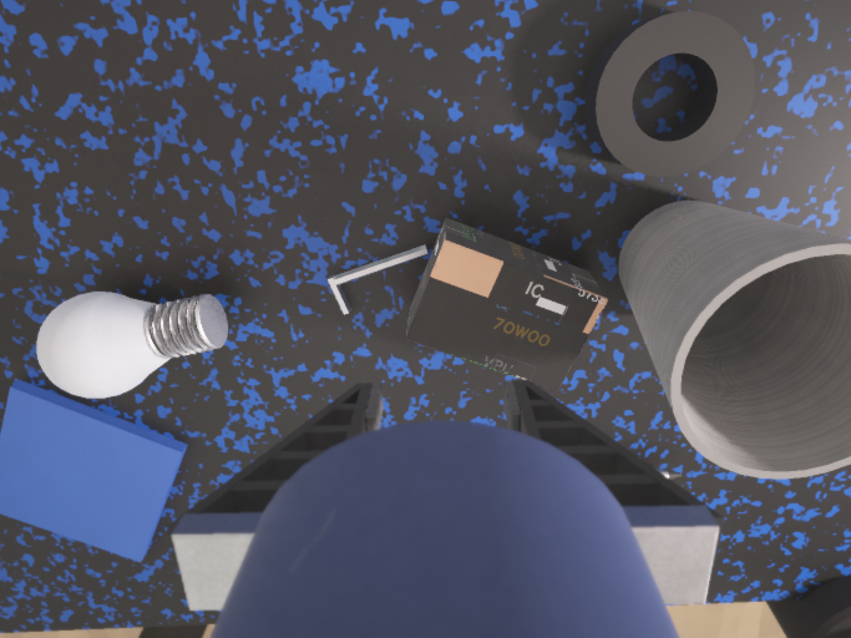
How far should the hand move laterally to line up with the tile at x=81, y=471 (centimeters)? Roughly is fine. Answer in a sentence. To be in line with the tile at x=81, y=471, the fingertips should slide 20 centimeters left.
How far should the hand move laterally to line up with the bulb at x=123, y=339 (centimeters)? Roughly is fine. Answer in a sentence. To be in line with the bulb at x=123, y=339, the fingertips should slide 14 centimeters left.
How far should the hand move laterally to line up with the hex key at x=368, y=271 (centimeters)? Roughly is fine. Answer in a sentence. To be in line with the hex key at x=368, y=271, the fingertips should slide 3 centimeters left.
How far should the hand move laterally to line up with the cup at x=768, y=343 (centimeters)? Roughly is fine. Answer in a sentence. To be in line with the cup at x=768, y=343, the fingertips should slide 13 centimeters right.
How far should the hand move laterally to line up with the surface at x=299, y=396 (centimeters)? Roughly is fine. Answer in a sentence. To be in line with the surface at x=299, y=396, the fingertips should slide 8 centimeters left.
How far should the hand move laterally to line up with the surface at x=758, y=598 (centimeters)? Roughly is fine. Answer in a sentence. To be in line with the surface at x=758, y=598, the fingertips should slide 20 centimeters right.
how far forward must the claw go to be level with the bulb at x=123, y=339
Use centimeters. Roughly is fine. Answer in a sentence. The bulb at x=123, y=339 lies ahead of the gripper tips, along the gripper axis, by 8 centimeters.
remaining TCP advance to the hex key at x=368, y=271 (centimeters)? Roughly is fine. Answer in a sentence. For the fingertips to be even with the hex key at x=368, y=271, the arm must advance 12 centimeters.
